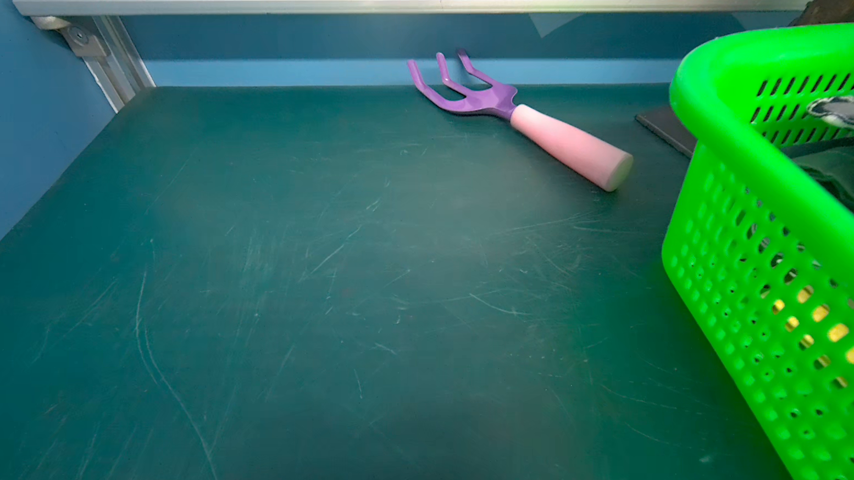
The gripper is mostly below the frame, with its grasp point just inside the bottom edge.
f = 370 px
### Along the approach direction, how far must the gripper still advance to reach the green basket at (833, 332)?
The green basket at (833, 332) lies ahead of the gripper tips, along the gripper axis, by 4.3 cm.

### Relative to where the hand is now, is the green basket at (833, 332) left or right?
Compared with the jaws, the green basket at (833, 332) is off to the right.

